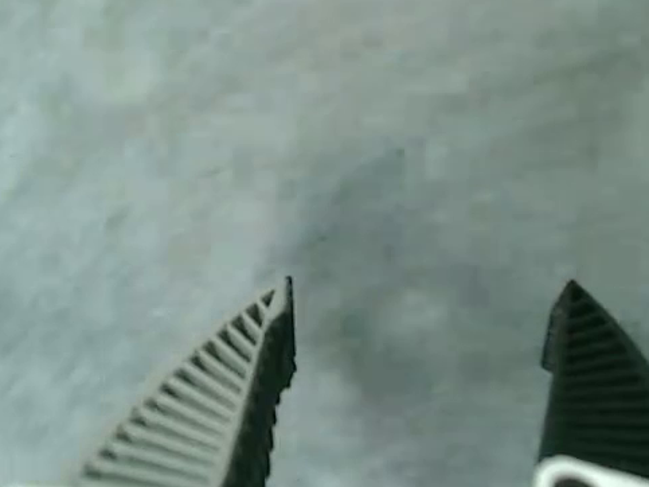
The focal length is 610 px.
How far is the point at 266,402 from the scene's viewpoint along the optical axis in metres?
0.102

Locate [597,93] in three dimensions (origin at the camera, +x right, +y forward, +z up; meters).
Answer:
(0.053, 0.114, 0.029)

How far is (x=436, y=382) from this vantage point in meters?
0.125

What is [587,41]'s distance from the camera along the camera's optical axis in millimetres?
113

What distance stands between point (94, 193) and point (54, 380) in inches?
1.67

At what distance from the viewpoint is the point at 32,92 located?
0.133m

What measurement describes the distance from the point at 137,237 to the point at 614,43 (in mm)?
104

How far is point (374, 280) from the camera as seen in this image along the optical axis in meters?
0.125

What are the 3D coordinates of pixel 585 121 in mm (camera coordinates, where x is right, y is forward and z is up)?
(51, 115, 24)

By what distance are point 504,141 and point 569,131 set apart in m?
0.012

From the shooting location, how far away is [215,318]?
132 mm

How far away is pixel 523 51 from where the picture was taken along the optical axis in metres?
0.115

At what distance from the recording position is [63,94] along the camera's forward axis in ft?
0.433

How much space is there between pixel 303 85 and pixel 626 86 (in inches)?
2.49

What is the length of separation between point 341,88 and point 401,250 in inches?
1.39

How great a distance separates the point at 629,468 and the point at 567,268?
48 millimetres

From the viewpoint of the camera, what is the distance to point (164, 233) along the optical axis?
0.132m

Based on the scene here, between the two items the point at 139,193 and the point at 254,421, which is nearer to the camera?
the point at 254,421

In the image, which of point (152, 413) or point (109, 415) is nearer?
point (152, 413)

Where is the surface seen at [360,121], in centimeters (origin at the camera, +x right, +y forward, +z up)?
(0.7, 12.2, 2.5)

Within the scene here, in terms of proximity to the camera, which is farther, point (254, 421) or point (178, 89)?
point (178, 89)
